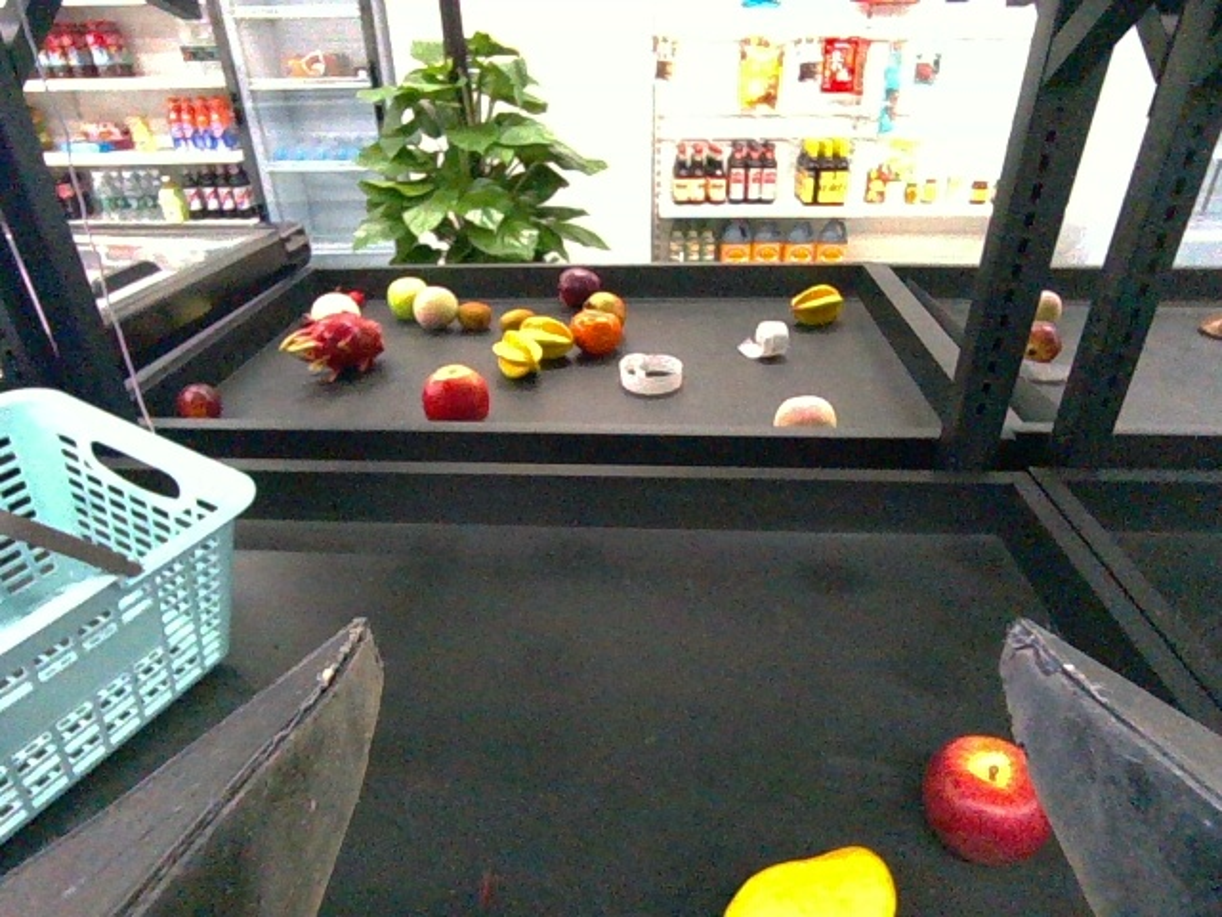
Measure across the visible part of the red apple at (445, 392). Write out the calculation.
True size ≈ 8.6 cm
Edge pixels: (422, 392), (487, 392)
Size in the image = 487 − 422 = 65 px
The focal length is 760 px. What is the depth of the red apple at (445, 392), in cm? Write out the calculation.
Depth = focal length × true size / size in the image = 760 × 8.6 / 65 = 100.6 cm
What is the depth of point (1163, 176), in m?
0.685
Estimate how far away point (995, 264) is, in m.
0.728
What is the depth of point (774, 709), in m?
0.632
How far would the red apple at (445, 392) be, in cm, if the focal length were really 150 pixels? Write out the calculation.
Depth = focal length × true size / size in the image = 150 × 8.6 / 65 = 19.8 cm
